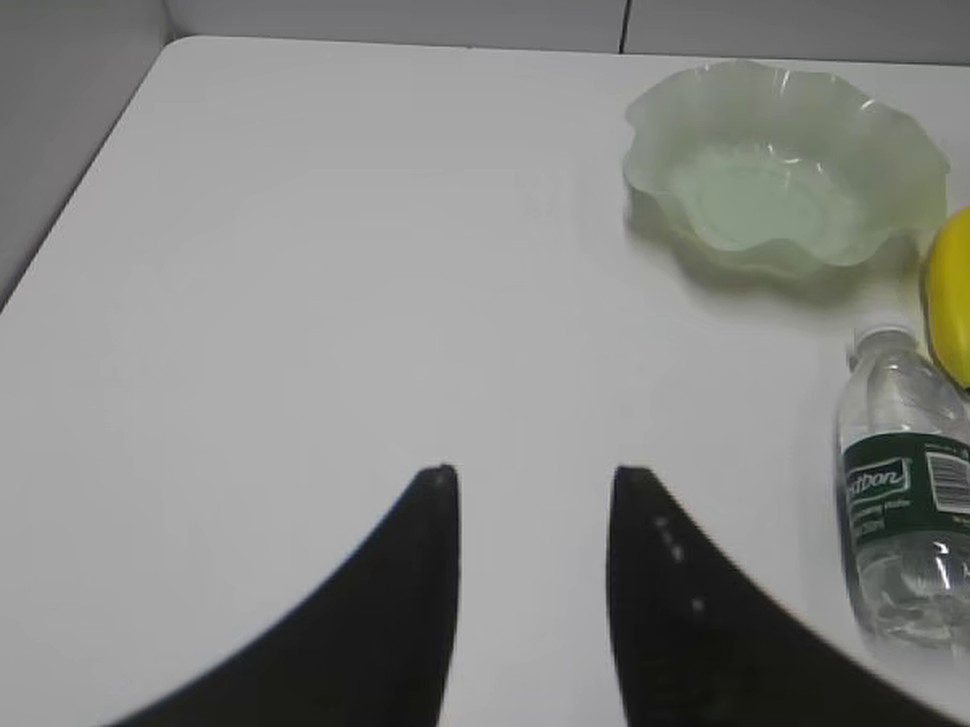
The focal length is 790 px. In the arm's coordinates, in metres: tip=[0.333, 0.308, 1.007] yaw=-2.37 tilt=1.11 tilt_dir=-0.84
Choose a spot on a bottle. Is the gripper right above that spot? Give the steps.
Bottle: at (935, 575)
Spot straight below the gripper: below the picture
Gap right in the picture ≈ 0.185 m
Gap up in the picture ≈ 0.084 m
Picture right, in the arm's axes = (cos(yaw), sin(yaw)) = (cos(-2.37), sin(-2.37)) = (-0.717, -0.697)
Picture up, in the arm's axes = (-sin(yaw), cos(yaw)) = (0.697, -0.717)
Move = gap right · picture right + gap up · picture up = 0.185 · (-0.717, -0.697) + 0.084 · (0.697, -0.717) = (-0.074, -0.189) m
Target = tip + move = (0.333, 0.308) + (-0.074, -0.189) = (0.259, 0.119) m
Length of the move = √((-0.074)² + (-0.189)²) = 0.203 m
Lined up (within 0.02 m)? 0.203 ≥ 0.02, so no
